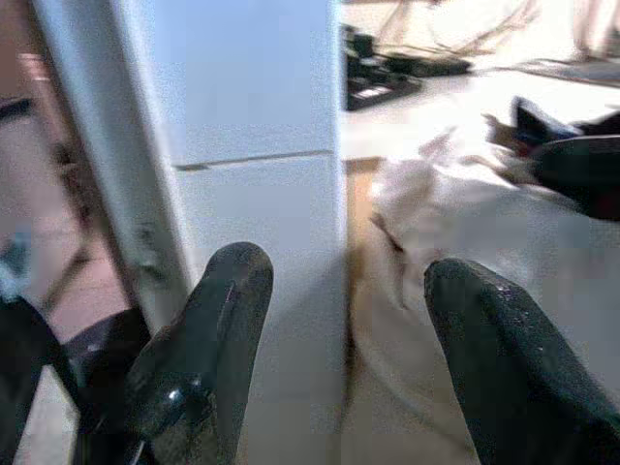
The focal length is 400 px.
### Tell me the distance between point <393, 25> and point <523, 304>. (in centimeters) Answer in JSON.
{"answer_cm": 97}

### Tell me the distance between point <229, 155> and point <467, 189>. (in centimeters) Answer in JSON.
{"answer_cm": 16}

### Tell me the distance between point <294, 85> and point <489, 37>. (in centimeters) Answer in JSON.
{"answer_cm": 87}

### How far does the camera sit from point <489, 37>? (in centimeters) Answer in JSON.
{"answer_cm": 92}

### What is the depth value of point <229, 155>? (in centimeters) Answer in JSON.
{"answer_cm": 26}

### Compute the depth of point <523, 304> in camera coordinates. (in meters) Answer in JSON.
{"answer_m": 0.07}

